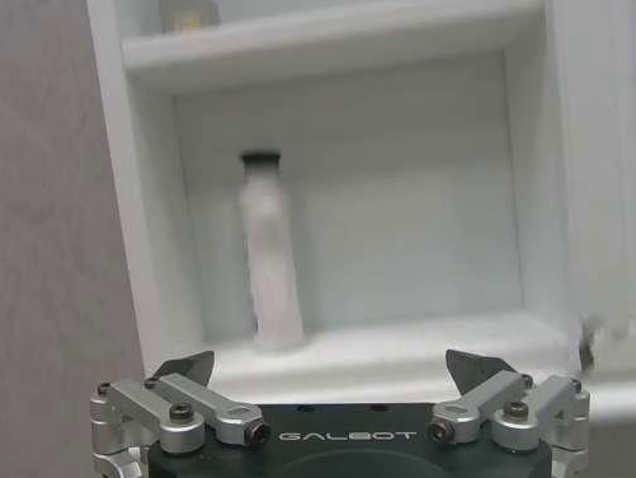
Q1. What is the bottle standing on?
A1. The bottle is standing on a white shelf.

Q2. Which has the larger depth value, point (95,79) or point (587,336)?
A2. point (95,79)

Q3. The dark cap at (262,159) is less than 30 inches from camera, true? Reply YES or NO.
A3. YES.

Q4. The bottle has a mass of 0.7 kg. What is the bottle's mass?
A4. 0.7 kg

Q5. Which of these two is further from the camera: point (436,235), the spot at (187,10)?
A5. point (436,235)

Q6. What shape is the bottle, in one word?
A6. Cylindrical

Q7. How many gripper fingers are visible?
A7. There are two gripper fingers visible.

